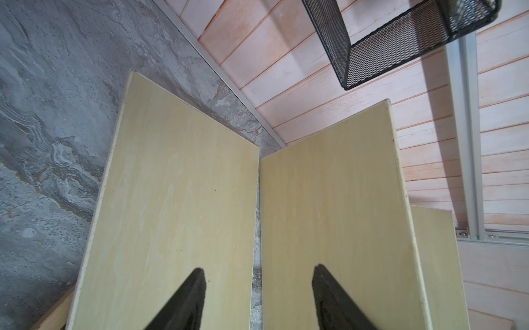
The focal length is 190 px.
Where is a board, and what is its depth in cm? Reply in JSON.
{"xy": [173, 221], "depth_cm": 25.9}
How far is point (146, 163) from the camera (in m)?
0.241
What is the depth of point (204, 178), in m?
0.306
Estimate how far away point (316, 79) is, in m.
0.396
